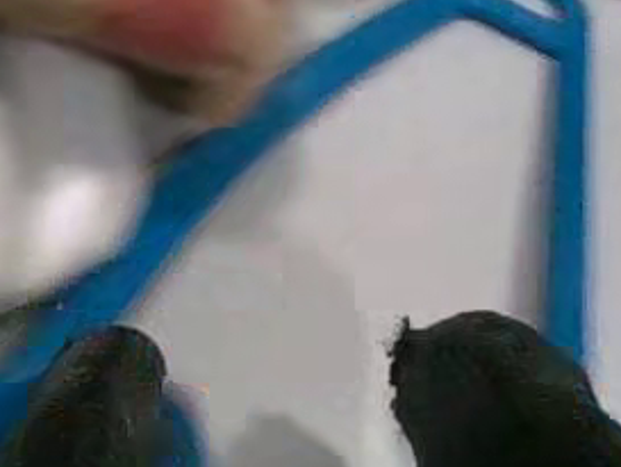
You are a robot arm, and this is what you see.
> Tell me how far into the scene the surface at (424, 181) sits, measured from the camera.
The depth is 6.4 in.
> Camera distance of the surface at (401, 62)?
I'd estimate 7.0 in.
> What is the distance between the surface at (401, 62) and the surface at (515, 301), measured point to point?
~2.1 in
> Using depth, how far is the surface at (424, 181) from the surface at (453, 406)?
Roughly 2.9 in in a straight line.
